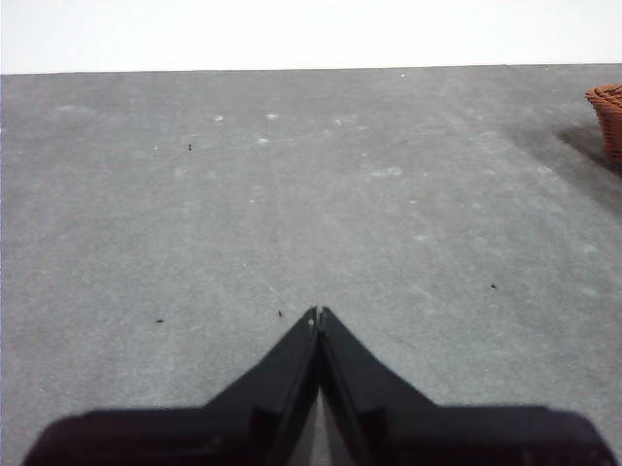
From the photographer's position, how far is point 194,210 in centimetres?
37.1

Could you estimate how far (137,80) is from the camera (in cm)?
64.3

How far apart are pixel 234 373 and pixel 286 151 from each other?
0.914 ft

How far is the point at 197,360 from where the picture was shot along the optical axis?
24.8 centimetres

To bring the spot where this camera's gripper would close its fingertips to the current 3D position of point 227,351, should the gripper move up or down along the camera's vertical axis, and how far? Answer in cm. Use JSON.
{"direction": "down", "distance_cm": 4.1}

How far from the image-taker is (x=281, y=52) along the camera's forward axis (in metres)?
0.69

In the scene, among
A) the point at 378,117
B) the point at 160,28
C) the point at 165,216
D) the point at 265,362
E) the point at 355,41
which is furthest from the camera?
the point at 355,41

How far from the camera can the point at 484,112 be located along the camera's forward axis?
0.58 metres

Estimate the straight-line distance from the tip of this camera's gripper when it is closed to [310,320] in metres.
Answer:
0.01

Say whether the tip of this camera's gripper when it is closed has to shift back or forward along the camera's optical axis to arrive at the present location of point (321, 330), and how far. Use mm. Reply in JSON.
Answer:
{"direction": "back", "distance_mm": 19}

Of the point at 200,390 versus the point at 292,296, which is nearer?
the point at 200,390

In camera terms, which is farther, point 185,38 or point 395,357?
point 185,38

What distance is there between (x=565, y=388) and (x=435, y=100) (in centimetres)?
45.6

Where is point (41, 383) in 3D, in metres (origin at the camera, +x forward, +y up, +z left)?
(0.234, -0.080, 0.146)

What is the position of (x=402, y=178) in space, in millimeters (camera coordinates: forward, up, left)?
(427, 54, -82)

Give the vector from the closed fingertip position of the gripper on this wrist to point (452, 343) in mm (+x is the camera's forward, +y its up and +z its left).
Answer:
(130, -38, -80)

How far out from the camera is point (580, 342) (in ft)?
0.87

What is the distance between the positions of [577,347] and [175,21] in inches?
25.52

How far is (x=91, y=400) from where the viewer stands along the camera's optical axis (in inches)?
8.91

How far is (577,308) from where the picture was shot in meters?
0.29

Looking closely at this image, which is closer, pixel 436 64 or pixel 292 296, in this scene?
pixel 292 296

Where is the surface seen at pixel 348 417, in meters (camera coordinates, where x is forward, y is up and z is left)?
(0.082, -0.034, -0.006)

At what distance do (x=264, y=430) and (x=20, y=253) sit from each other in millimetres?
330

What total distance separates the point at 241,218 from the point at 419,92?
389 millimetres

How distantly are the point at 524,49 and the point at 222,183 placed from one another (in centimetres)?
61.4

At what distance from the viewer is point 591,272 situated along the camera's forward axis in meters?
0.32

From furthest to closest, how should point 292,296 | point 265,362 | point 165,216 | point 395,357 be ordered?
point 165,216 > point 292,296 > point 395,357 > point 265,362
